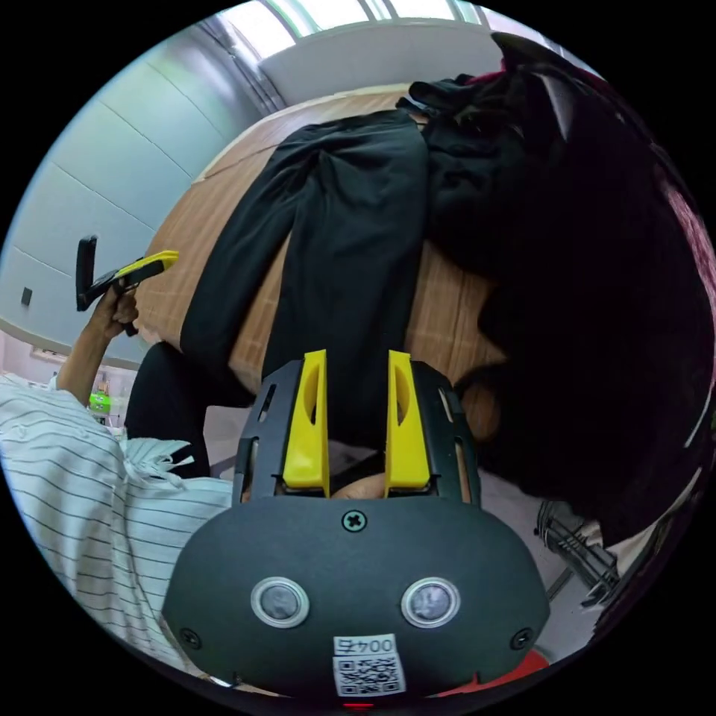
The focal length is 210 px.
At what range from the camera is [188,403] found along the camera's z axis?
1.391 ft

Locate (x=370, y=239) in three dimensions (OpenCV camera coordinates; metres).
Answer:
(0.015, -0.170, 0.255)

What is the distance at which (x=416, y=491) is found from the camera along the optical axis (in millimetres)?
61

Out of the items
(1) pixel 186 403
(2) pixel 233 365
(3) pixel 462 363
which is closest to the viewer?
(3) pixel 462 363

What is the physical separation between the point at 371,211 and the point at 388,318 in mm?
183

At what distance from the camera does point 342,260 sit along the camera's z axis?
0.261 m

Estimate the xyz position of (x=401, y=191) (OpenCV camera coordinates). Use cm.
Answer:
(6.5, -26.5, 25.1)

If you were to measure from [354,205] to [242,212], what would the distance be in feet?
0.935

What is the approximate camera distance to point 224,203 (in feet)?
1.446

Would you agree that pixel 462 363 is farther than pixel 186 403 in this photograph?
No

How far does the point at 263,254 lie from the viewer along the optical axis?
0.989ft

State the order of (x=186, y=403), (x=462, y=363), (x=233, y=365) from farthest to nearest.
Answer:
(x=186, y=403)
(x=233, y=365)
(x=462, y=363)

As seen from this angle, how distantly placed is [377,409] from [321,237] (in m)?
0.259

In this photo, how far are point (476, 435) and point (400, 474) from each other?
0.179m

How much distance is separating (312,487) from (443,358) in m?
0.202

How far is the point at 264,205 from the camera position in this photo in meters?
0.342

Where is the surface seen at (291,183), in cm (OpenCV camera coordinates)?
(-15.0, -39.7, 34.2)

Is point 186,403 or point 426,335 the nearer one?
point 426,335

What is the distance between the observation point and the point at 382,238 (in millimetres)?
249

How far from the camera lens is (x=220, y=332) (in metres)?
0.293

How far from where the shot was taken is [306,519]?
0.045 metres

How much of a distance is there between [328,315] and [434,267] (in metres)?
0.153
